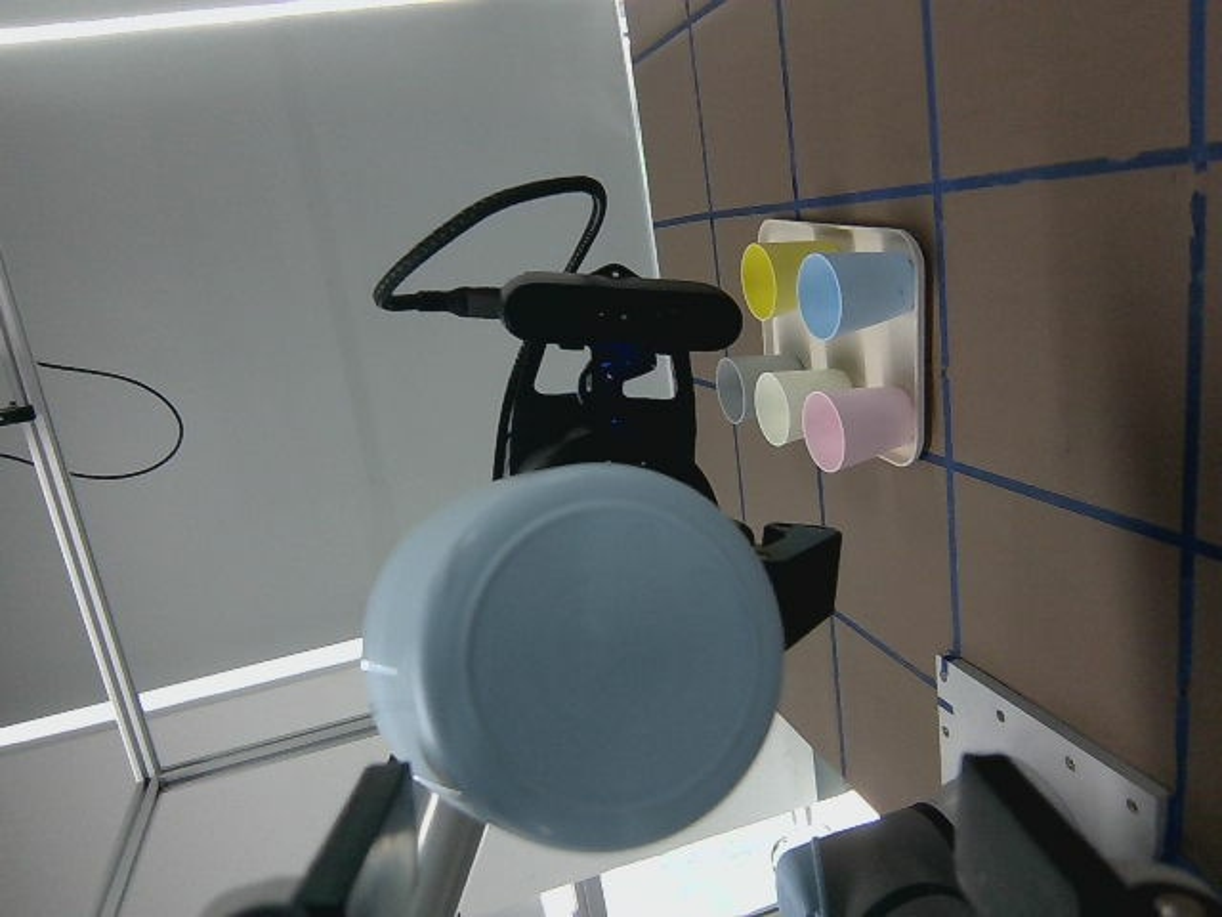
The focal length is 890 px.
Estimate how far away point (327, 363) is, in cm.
221.7
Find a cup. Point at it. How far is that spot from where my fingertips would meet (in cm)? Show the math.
Where the fingertips would meet: at (680, 778), depth: about 16.0 cm
Cup: at (850, 291), depth: about 74.4 cm
Forward = object depth - fingertip depth = 74.4 - 16.0 = 58.4 cm
Right of the fingertips: about 18.6 cm
Down from the fingertips: about -19.8 cm
Total distance = sqrt(forward^2 + right^2 + down^2) = sqrt(58.4^2 + 18.6^2 + (-19.8)^2) = 64.4 cm
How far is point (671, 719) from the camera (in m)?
0.17
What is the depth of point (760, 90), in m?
0.97
